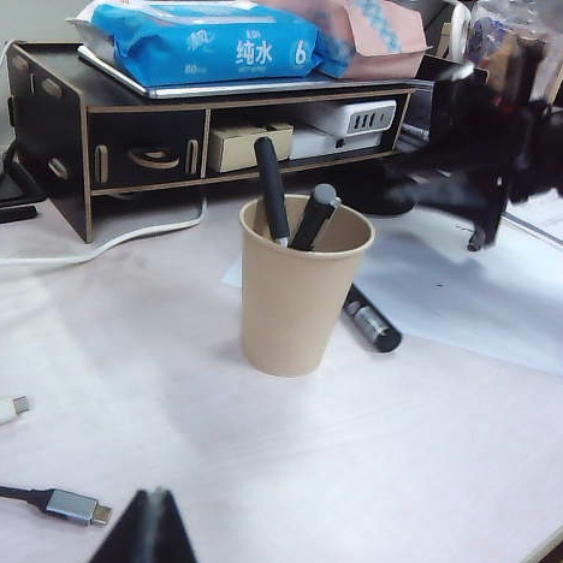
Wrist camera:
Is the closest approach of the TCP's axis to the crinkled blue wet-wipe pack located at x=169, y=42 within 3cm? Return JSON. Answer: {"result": false}
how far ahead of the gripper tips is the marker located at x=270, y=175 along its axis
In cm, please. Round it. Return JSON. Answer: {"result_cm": 24}
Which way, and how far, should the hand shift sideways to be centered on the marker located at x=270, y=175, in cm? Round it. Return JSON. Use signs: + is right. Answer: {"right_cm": 4}
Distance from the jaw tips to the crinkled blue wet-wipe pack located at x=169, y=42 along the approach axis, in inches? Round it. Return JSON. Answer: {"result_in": 15}
